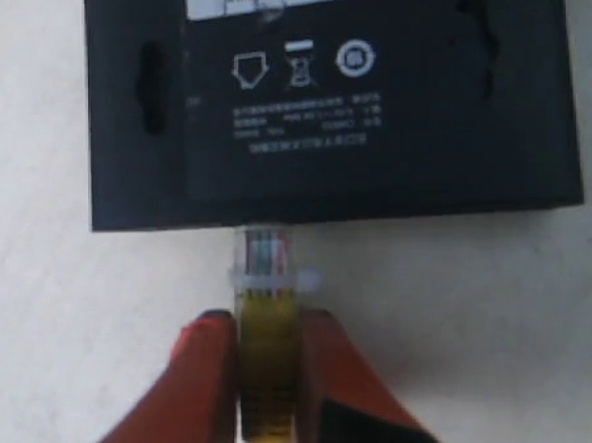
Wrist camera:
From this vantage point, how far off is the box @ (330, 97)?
0.104 meters
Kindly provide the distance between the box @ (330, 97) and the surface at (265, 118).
0.011 meters
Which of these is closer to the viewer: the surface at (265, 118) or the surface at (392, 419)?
The surface at (392, 419)
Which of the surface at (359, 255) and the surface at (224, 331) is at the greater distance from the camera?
The surface at (359, 255)
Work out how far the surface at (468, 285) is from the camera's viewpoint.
0.124 meters
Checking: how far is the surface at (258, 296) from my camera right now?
0.111 meters
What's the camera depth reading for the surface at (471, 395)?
0.124 meters
